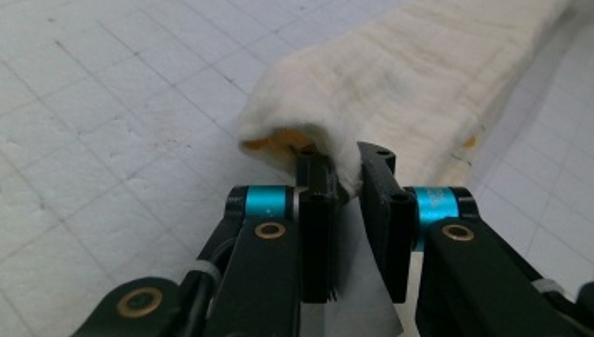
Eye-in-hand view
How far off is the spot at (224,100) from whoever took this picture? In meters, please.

0.146 m

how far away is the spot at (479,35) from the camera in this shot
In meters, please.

0.179 m

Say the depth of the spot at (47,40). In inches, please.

5.8 in

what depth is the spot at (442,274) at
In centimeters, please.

6.4 cm

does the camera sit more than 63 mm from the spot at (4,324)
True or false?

True

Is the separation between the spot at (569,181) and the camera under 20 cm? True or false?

True

